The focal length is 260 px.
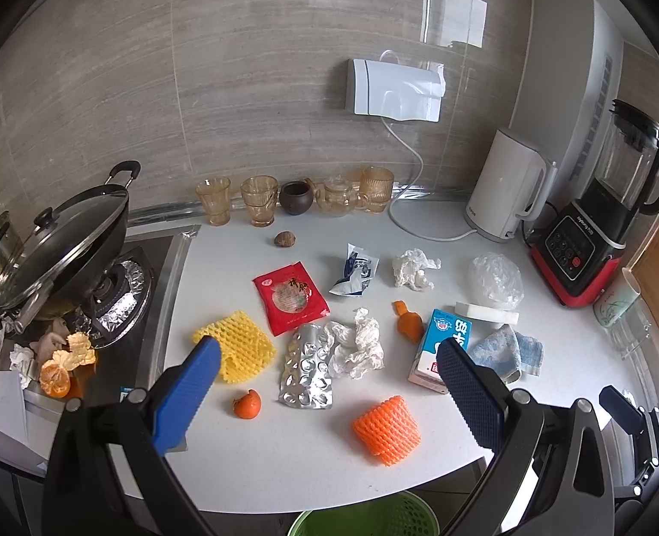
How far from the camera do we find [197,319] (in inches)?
14.74

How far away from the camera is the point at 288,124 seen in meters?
0.470

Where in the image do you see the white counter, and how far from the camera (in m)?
(290,462), 0.246 m

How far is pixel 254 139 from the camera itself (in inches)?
18.86

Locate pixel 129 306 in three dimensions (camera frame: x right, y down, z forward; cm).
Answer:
(-34.6, 6.7, 35.8)

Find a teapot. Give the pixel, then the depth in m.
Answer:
(337, 198), 0.536 m

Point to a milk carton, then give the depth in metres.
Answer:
(434, 335), 0.330 metres

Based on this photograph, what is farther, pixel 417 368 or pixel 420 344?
pixel 420 344

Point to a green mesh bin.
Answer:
[363, 525]

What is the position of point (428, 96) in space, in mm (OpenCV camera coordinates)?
(198, -341, 418)

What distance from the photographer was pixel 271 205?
513 millimetres

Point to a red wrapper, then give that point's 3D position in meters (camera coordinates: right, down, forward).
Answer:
(290,297), at (-0.062, 0.046, 0.410)

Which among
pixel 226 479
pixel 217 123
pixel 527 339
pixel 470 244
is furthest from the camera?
pixel 470 244

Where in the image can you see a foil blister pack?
[309, 366]

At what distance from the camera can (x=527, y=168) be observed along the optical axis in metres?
0.410

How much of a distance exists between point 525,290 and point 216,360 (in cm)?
57.9

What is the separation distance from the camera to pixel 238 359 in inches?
12.50

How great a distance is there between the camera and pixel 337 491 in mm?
222

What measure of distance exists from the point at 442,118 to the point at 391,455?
0.647 metres

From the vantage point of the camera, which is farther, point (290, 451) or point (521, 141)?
point (521, 141)

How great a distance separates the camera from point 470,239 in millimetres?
550

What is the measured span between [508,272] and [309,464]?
46.4 cm

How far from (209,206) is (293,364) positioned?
0.367m
